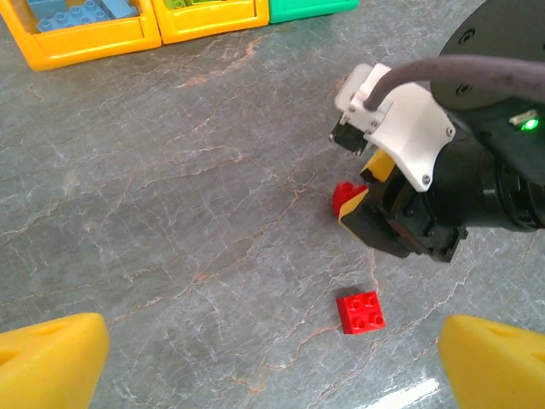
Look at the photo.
Depth of the spot at (14, 168) from the viewer? (Unit: cm) No need to be exact.

29

Can you tell me whether the spot at (328, 256) or the spot at (313, 41) is closer to the camera?

spot at (328, 256)

Can you tell how far the spot at (31, 59) is from the camera? (Unit: cm) No need to be exact.

29

Depth-wise, the spot at (471, 208) or the spot at (200, 339): which comes first?

spot at (471, 208)

What's the distance from my viewpoint to the spot at (178, 96)? (Unit: cm) No need to be exact.

35

